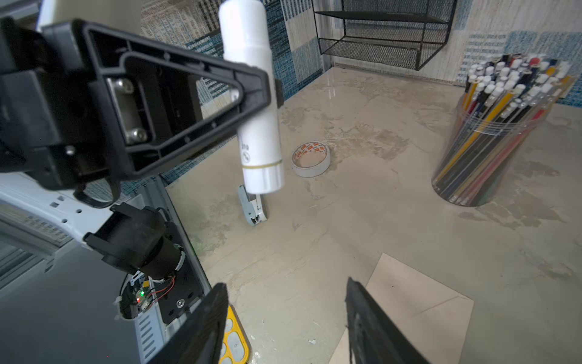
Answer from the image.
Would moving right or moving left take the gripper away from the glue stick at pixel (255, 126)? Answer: right
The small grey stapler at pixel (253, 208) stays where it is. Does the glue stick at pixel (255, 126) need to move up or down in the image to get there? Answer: down
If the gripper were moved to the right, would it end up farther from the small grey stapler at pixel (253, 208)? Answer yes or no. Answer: yes
